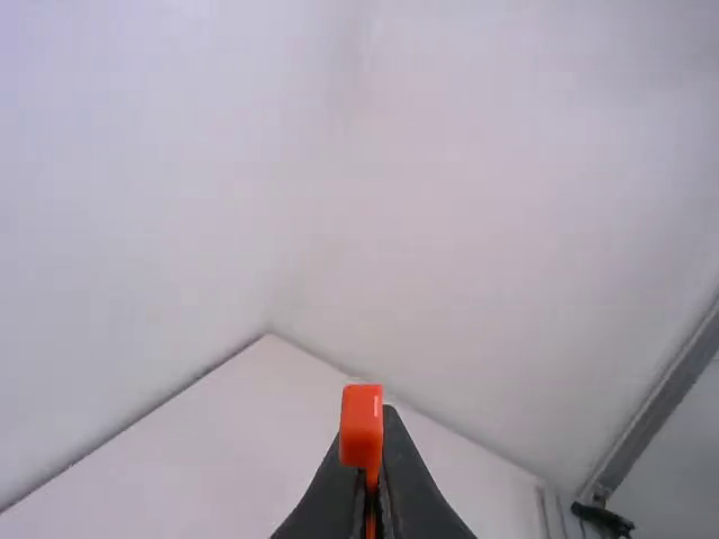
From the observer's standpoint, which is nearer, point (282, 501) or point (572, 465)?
point (282, 501)

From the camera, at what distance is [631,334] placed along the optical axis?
83.8 cm

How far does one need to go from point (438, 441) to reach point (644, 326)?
464 mm

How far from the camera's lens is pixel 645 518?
2.918 ft

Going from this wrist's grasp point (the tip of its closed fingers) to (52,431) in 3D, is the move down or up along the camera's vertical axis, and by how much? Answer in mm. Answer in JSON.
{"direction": "down", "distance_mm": 153}

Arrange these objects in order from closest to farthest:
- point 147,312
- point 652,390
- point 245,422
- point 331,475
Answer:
point 331,475 < point 147,312 < point 245,422 < point 652,390

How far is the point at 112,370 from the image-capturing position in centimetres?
57.3

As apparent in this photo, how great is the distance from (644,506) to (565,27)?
94.5 centimetres

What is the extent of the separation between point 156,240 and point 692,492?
3.486 feet

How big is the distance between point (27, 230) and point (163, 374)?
372mm

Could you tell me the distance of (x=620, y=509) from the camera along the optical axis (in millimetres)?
901

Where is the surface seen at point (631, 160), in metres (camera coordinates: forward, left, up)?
(0.781, -0.472, 0.204)

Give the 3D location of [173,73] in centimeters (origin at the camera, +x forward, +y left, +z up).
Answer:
(46.6, 21.0, 21.5)

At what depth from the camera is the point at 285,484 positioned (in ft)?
2.15

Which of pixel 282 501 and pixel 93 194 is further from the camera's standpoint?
pixel 282 501

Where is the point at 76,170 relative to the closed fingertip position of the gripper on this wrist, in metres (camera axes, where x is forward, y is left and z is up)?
(0.308, 0.272, 0.131)

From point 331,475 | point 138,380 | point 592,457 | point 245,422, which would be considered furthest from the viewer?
point 592,457

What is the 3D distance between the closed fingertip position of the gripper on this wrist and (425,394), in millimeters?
923

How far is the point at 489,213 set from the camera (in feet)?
2.85

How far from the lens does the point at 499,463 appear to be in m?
0.93

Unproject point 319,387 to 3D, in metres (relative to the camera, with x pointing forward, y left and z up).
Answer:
(0.926, 0.105, -0.241)

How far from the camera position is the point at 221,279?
745mm

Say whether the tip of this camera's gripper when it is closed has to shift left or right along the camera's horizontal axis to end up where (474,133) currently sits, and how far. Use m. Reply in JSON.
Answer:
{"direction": "right", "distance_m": 0.203}

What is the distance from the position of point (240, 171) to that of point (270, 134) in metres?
0.08

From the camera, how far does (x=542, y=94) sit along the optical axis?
0.80 meters

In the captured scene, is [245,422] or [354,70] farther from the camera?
[354,70]

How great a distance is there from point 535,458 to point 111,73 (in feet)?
3.25
